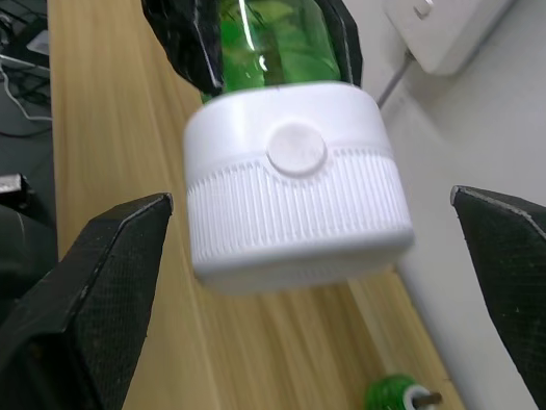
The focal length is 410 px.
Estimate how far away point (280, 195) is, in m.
0.088
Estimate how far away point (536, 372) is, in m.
0.072
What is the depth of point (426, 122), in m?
0.334
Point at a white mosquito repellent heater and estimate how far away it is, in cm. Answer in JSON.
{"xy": [296, 204], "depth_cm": 8.7}
